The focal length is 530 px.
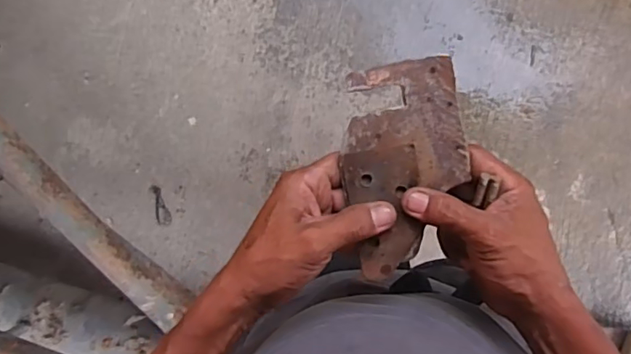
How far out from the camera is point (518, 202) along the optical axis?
0.38m

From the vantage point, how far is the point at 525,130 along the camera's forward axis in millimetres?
1388

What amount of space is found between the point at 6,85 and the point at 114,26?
1.215 ft

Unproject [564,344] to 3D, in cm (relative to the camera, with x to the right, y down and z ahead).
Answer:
(17.2, 11.7, 36.9)

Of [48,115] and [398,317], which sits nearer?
[398,317]

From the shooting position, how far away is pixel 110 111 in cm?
149.0

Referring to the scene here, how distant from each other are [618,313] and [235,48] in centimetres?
123.3

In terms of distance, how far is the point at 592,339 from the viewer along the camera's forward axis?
0.36 meters

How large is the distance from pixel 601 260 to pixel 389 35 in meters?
0.81

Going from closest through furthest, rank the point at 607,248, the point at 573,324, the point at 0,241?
the point at 573,324 → the point at 607,248 → the point at 0,241

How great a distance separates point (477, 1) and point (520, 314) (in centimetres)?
117.4

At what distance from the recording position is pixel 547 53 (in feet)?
4.53

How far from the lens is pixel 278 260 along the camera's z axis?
0.36 meters

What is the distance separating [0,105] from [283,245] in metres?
1.54

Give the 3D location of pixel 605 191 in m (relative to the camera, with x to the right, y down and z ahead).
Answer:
(0.751, 0.037, 1.382)

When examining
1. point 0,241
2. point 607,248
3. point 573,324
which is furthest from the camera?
point 0,241

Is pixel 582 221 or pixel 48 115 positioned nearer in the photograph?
pixel 582 221

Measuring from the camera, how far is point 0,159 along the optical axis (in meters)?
0.84

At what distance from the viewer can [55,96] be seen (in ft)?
5.07

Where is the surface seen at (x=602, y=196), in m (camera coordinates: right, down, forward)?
(0.744, 0.052, 1.384)

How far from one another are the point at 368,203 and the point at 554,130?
3.782 feet

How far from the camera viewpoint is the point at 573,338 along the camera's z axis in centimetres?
36.4
